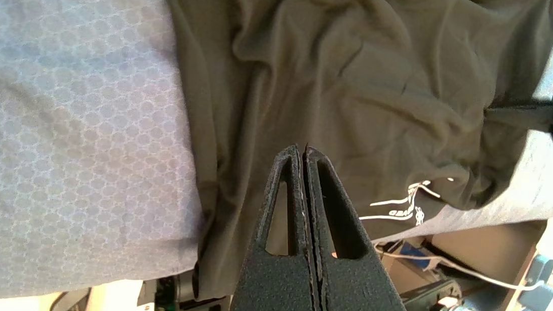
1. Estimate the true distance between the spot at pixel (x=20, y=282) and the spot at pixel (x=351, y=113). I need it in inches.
~9.5 inches
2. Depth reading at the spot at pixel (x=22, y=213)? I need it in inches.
~6.5 inches
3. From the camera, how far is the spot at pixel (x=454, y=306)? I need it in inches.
~23.1 inches
